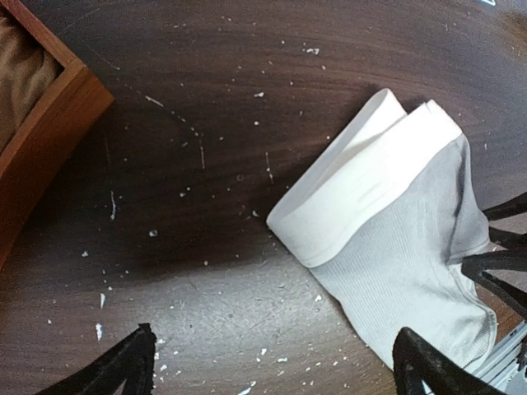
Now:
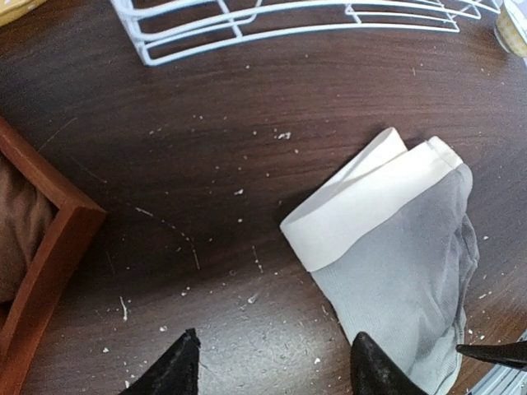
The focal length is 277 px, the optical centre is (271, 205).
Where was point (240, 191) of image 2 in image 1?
[261, 94]
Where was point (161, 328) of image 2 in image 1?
[151, 233]
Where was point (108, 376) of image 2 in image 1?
[83, 286]
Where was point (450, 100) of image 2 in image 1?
[479, 64]
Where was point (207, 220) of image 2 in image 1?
[221, 118]
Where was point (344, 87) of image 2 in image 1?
[377, 22]
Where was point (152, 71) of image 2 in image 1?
out of view
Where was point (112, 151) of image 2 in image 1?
[131, 41]
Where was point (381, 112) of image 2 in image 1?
[412, 54]
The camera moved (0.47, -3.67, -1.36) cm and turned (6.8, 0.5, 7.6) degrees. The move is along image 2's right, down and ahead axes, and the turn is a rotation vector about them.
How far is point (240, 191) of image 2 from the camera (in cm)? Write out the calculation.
Same point in image 1: (261, 94)
Lens distortion: too large to triangulate
Depth: about 17.6 cm
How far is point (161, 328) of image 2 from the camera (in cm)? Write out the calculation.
Same point in image 1: (151, 233)
Lens distortion: too large to triangulate
Depth: about 15.4 cm
